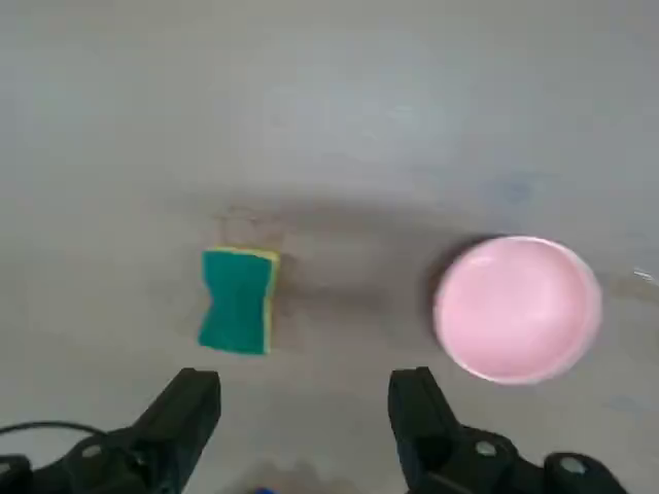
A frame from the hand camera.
So which is further, the spot at (488, 115) or the spot at (192, 316)?
Answer:
spot at (192, 316)
So which is further, the spot at (283, 480) or the bowl at (517, 310)?
Answer:
spot at (283, 480)
depth from camera for the sponge at (238, 301)
Use inches. Leave out the unit.
Answer:
15.5
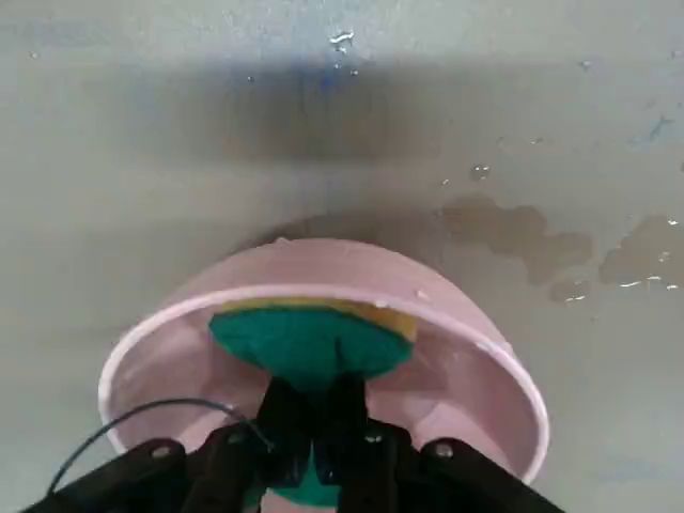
So which is further, the sponge at (311, 340) or the spot at (158, 290)?
Answer:
spot at (158, 290)
So which is further, the spot at (154, 452) or the spot at (651, 321)?
Answer:
spot at (651, 321)
depth from camera for the spot at (231, 150)
Use inches. Leave out the unit.
Answer:
5.8
